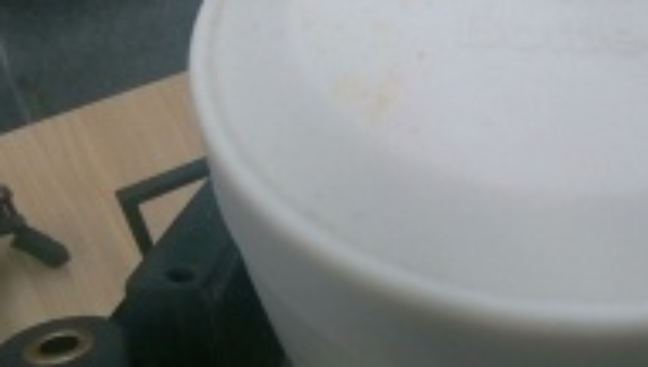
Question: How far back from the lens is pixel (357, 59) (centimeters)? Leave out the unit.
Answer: 6.2

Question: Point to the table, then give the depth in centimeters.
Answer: (79, 154), 67.5 centimetres

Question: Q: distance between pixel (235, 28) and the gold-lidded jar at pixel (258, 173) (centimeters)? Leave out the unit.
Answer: Not in this picture.

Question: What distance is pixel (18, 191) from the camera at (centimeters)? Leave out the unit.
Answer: 65.2

